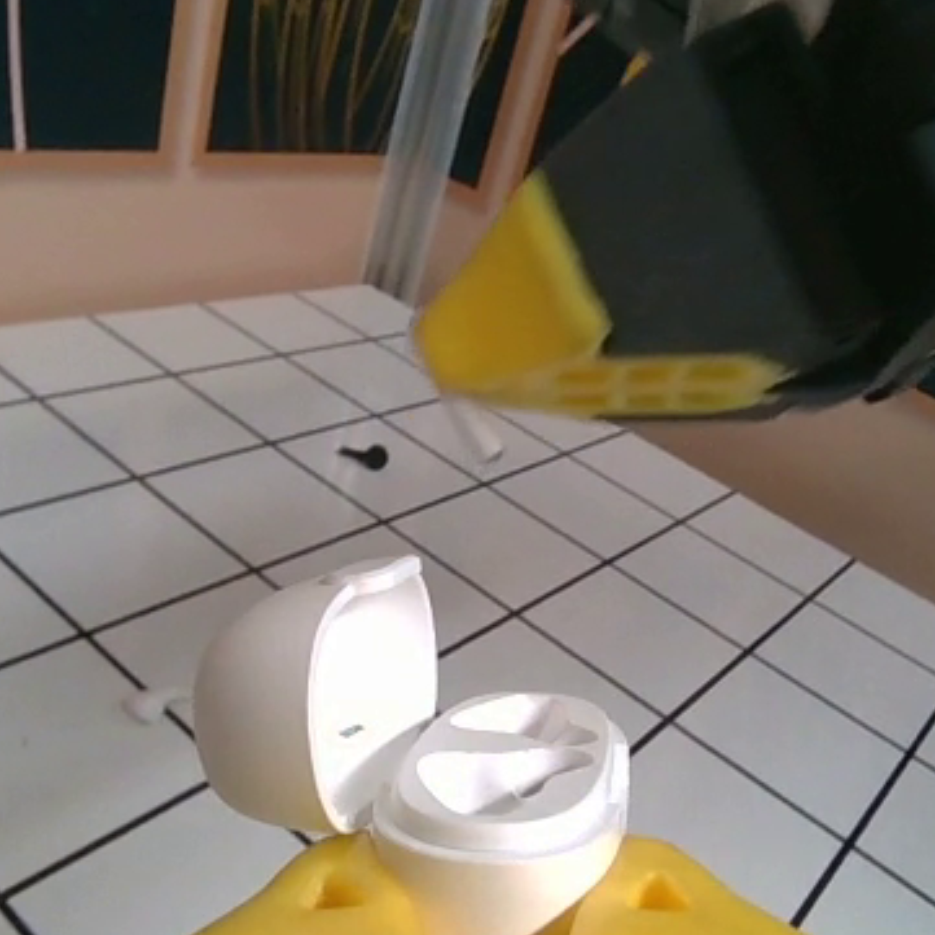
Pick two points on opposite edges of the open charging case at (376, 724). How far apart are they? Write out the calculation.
True size ≈ 3.6 cm
Edges: (241, 614), (584, 894)
Size in pixels = √((584 - 241)² + (894 - 614)²) = 443 px
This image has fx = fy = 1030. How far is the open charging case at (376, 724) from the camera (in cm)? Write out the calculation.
Distance from the camera = focal length · true size / size in pixels = 1030 · 3.6 / 443 = 8.4 cm
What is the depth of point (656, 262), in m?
0.174
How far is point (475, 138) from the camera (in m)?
0.906
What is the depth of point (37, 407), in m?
0.606
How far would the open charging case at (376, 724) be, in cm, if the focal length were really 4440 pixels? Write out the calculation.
Distance from the camera = focal length · true size / size in pixels = 4440 · 3.6 / 443 = 36.1 cm
